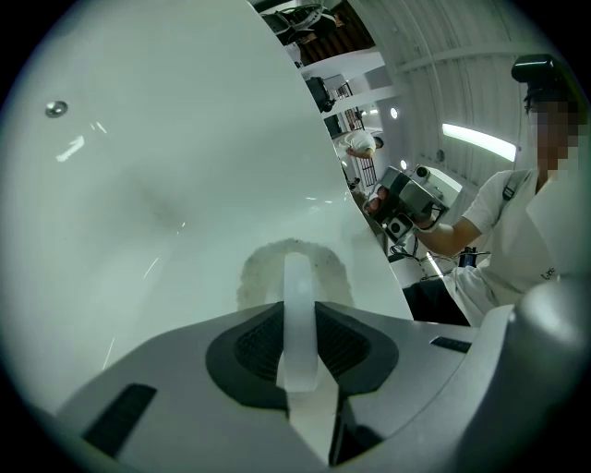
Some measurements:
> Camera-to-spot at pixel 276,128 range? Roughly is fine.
around 10 inches
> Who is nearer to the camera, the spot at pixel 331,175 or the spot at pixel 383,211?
the spot at pixel 383,211
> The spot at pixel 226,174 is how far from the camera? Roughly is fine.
around 11 inches
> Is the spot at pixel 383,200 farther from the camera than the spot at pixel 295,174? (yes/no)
no
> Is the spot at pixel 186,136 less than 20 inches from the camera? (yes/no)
yes
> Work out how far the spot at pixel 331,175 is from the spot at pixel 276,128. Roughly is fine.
around 7 inches
